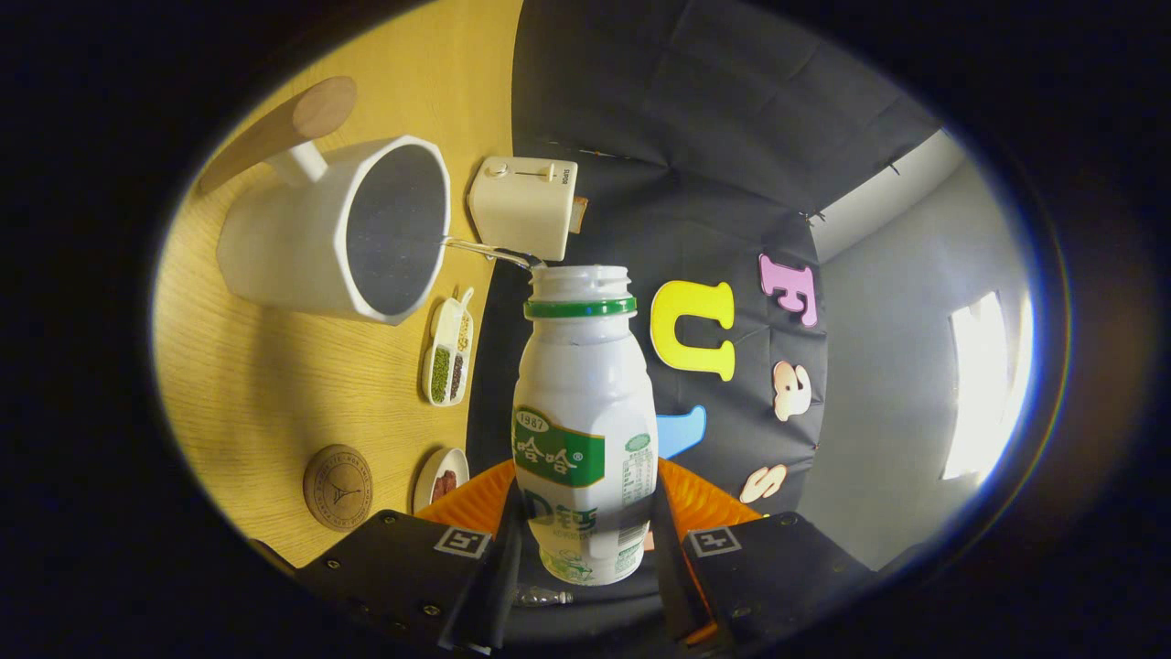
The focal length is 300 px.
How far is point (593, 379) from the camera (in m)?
0.09
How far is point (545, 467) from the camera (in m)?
0.09
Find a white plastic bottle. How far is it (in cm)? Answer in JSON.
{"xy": [583, 401], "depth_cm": 8.7}
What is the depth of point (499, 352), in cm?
80.7
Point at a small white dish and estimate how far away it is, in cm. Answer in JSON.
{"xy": [449, 459], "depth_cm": 43.8}
